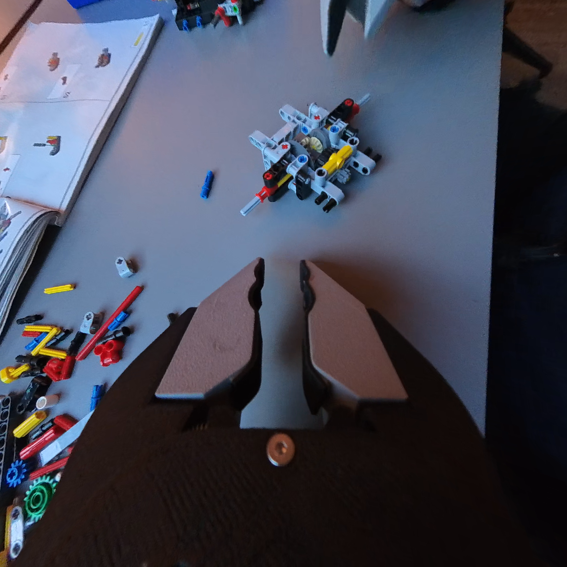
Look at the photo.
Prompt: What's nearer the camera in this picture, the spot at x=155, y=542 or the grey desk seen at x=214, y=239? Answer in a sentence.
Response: Looking at the spot at x=155, y=542 and the grey desk seen at x=214, y=239, what sits nearer the lens is the spot at x=155, y=542.

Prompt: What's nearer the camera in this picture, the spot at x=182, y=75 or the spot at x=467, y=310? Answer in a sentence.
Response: Looking at the spot at x=182, y=75 and the spot at x=467, y=310, what sits nearer the lens is the spot at x=467, y=310.

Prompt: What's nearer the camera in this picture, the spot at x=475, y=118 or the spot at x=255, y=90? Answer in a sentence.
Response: Looking at the spot at x=475, y=118 and the spot at x=255, y=90, what sits nearer the lens is the spot at x=475, y=118.

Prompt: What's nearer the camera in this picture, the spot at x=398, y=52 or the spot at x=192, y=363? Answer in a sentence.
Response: Looking at the spot at x=398, y=52 and the spot at x=192, y=363, what sits nearer the lens is the spot at x=192, y=363.

